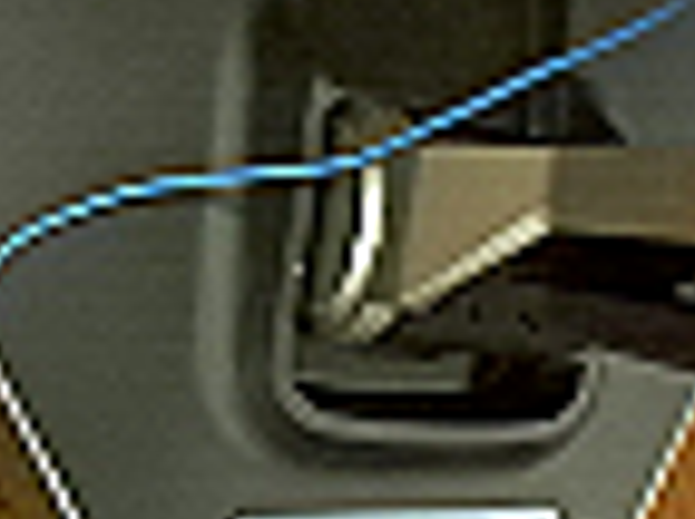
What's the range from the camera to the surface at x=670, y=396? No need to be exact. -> 61 cm
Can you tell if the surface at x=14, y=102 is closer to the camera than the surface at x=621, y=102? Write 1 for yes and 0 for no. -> 1
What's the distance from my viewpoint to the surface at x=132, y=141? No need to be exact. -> 44 cm
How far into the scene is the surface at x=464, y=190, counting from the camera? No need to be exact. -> 36 cm
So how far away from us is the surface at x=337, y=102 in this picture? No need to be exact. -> 45 cm
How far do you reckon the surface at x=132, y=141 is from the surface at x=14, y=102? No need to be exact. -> 5 cm
